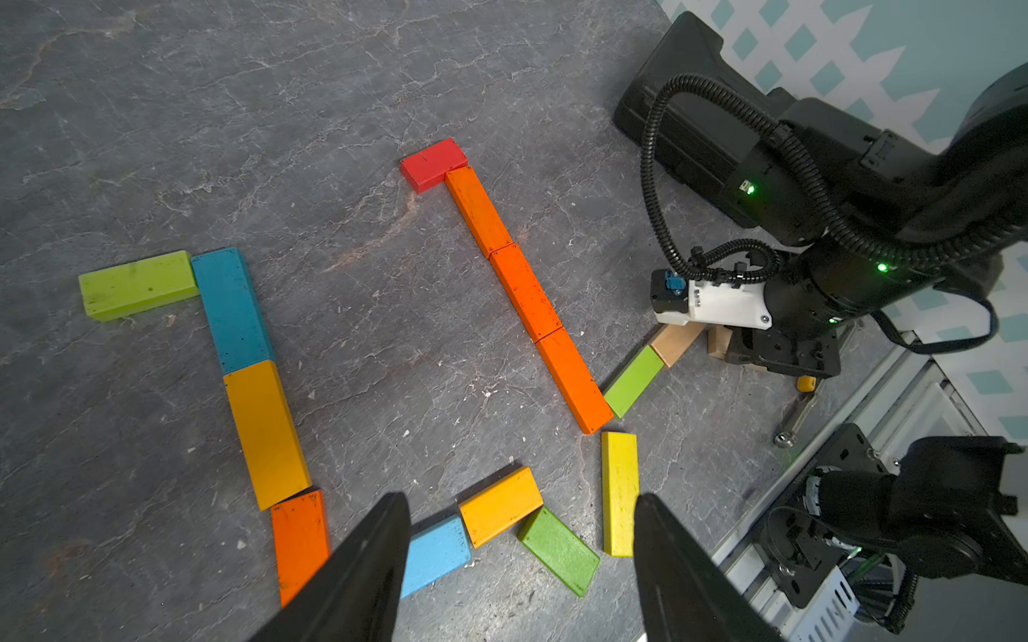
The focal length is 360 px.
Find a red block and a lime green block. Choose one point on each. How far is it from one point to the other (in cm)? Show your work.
Red block: pixel (423, 168), depth ~ 34.6 cm
Lime green block: pixel (137, 286), depth ~ 25.0 cm
Difference across the image ~ 20.8 cm
Depth difference = 34.6 - 25.0 = 9.6 cm
Total distance = sqrt(difference across the image**2 + depth difference**2) = sqrt(20.8**2 + 9.6**2) = 22.9 cm
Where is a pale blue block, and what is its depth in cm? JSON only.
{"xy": [440, 551], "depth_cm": 25.2}
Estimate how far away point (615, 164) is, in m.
0.441
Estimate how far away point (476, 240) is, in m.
0.348
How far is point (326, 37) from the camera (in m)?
0.381
